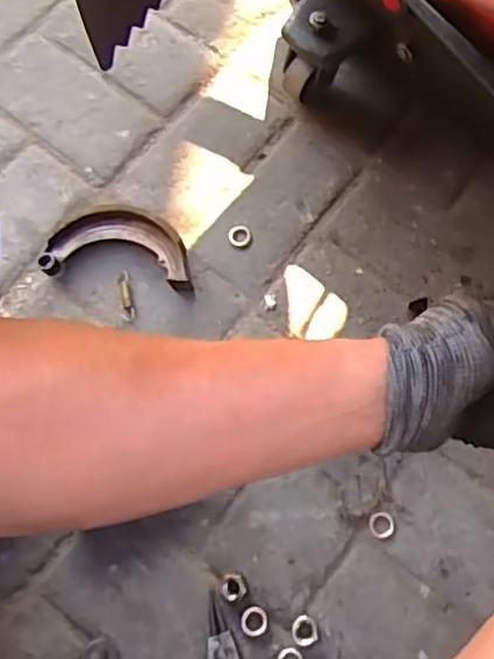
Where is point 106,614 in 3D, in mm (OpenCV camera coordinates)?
(-108, 227, 605)

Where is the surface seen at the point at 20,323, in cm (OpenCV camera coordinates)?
(-10.1, -0.5, 33.0)

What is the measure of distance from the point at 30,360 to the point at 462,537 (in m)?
0.430

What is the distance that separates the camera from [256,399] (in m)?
0.332

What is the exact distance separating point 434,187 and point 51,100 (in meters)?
0.410

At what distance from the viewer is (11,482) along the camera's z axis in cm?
30.7

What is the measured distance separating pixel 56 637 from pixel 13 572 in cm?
6.3

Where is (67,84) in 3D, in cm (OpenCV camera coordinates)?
(-18.6, -26.1, 72.3)

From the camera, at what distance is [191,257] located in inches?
26.73

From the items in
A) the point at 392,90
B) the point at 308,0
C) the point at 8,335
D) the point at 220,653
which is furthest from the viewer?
the point at 392,90

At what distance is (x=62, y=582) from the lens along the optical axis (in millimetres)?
617

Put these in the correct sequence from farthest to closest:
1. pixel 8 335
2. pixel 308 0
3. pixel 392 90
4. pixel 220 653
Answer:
pixel 392 90, pixel 308 0, pixel 220 653, pixel 8 335

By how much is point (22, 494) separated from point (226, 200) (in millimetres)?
432

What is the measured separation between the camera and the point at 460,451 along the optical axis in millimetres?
599

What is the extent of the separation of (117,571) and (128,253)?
0.913ft

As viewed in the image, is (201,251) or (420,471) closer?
(420,471)

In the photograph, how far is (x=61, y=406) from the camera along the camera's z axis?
1.008 ft

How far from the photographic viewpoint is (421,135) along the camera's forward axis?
69.0cm

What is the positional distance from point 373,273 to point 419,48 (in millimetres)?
223

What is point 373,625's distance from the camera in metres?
0.590

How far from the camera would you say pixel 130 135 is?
708 mm

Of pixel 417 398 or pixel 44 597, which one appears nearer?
pixel 417 398
